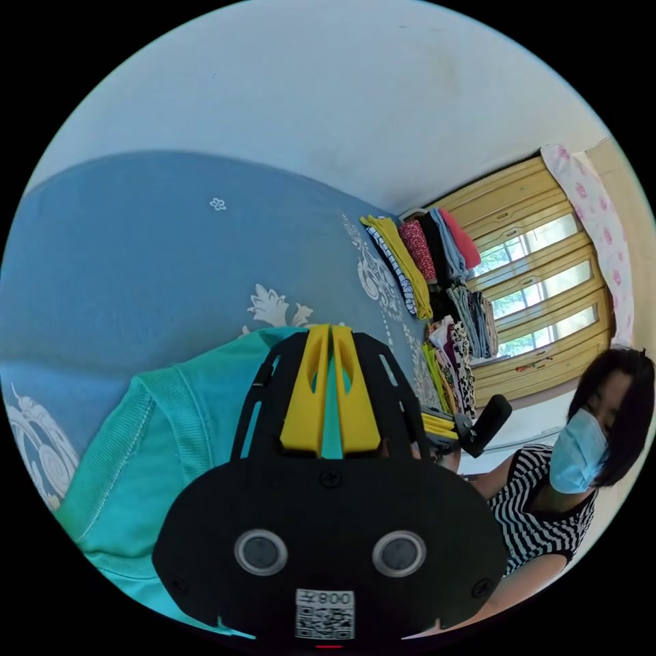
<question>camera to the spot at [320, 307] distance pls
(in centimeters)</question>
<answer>Its depth is about 29.5 cm.</answer>
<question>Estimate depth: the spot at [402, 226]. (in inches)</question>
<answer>Estimated at 37.7 in.</answer>
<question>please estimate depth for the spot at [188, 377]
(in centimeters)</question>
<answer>The spot at [188, 377] sits about 12.2 cm away.</answer>
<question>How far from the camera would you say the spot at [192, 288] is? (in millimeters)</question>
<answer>158 mm or so.</answer>
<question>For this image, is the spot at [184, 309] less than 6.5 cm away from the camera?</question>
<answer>no</answer>
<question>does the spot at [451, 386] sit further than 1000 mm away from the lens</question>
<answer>no</answer>
